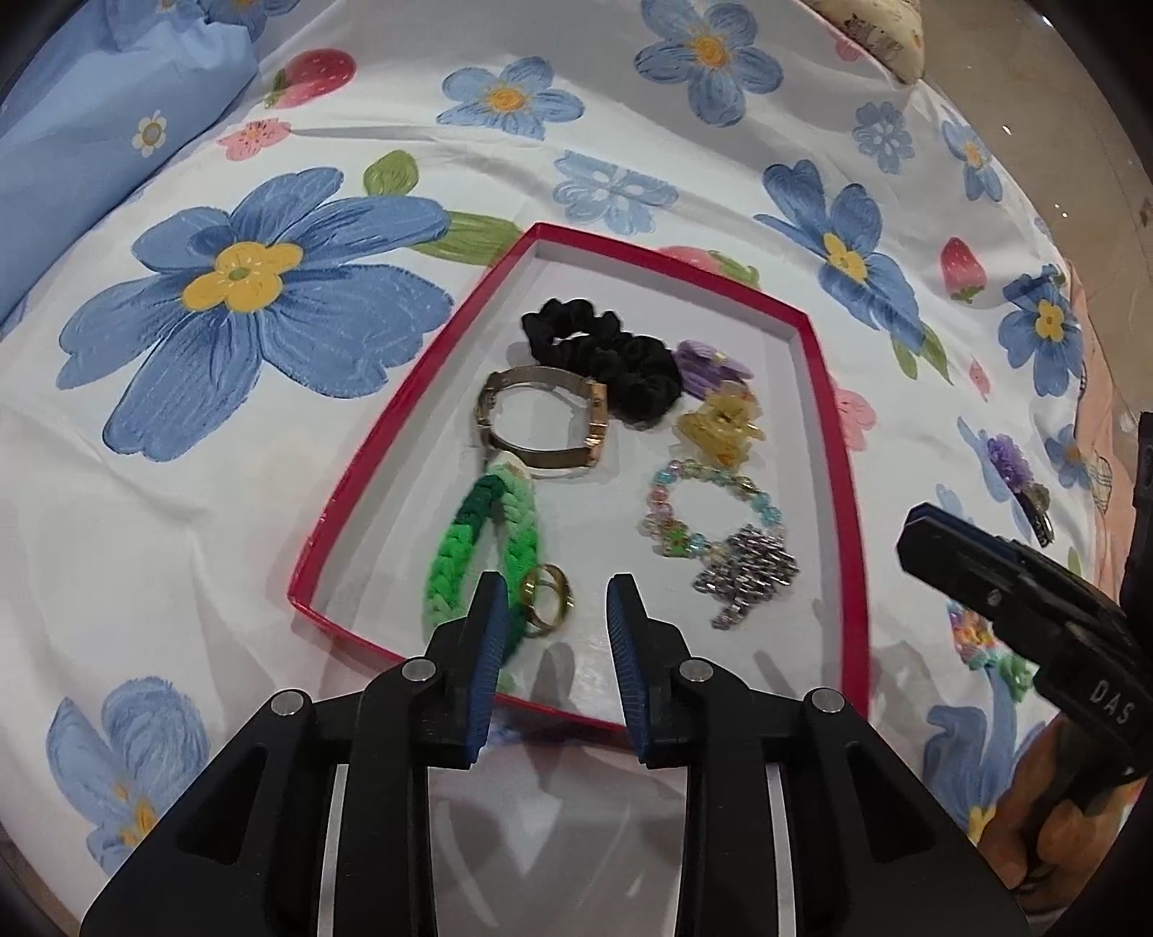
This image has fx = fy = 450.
* **the gold-cased watch measured width (metres):** 0.059
* **the black scrunchie or the gold-cased watch nearer camera:** gold-cased watch
* **the yellow charm located at (722, 427) depth (metres):** 0.198
